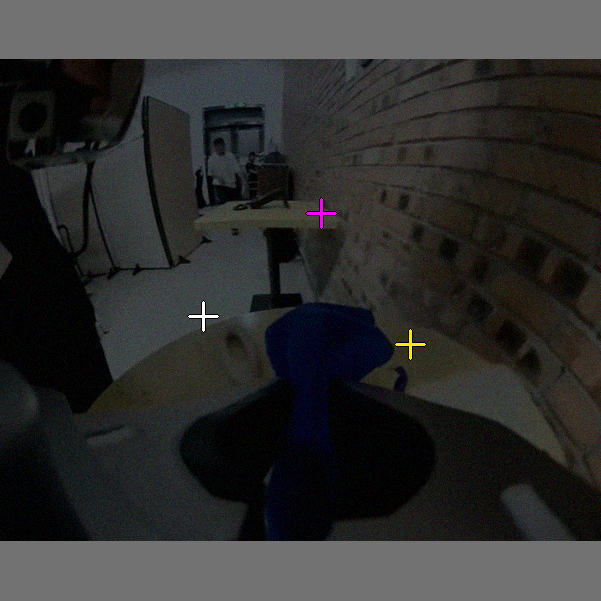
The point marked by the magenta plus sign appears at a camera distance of 84 centimetres.
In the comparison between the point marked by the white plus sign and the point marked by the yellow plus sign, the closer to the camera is the point marked by the yellow plus sign.
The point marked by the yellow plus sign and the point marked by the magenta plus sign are 78 centimetres apart.
